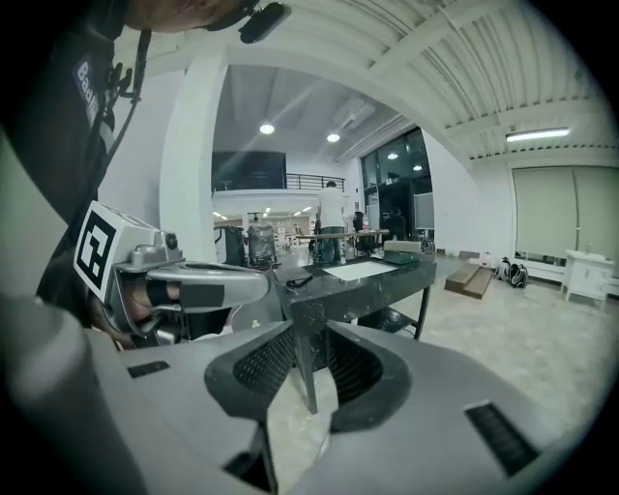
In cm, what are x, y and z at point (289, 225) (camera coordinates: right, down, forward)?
(-84.1, -103.0, 597.7)

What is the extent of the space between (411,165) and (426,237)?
2748 millimetres

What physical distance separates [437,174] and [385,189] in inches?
96.00

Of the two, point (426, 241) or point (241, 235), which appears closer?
point (241, 235)

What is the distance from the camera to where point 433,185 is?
141.45 inches

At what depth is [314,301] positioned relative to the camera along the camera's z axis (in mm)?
521

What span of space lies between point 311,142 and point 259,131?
2.263m

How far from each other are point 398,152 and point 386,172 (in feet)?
3.325

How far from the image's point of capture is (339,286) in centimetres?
61.5

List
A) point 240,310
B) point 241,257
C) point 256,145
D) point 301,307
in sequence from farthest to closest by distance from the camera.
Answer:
point 256,145, point 241,257, point 240,310, point 301,307

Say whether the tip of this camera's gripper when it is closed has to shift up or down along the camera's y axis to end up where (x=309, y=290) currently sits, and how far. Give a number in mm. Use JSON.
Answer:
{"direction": "down", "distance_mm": 115}

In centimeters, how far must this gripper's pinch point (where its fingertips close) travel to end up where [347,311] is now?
54.5

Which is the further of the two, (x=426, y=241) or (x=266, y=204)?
(x=266, y=204)

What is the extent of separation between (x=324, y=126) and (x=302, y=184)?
8.302 feet

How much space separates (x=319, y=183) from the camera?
6.285m

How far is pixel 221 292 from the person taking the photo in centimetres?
10.5

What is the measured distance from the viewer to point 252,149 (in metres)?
5.414

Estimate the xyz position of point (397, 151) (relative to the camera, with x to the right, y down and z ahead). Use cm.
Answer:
(351.8, -401.0, 469.1)

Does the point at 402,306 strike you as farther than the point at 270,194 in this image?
No

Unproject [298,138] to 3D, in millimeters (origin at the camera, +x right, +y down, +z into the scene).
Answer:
(-477, -4662, 5186)

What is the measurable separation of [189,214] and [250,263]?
3177mm

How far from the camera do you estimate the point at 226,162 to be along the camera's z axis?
16.457 feet

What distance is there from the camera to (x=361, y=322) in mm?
1122

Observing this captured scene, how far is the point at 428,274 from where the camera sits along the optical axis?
826 mm

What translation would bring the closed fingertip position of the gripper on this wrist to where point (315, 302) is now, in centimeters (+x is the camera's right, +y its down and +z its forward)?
(2.9, 13.9, 41.6)

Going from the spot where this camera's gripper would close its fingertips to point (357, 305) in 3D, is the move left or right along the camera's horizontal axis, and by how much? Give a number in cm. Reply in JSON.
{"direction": "right", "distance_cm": 21.5}

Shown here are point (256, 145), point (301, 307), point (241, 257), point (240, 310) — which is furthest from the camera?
point (256, 145)
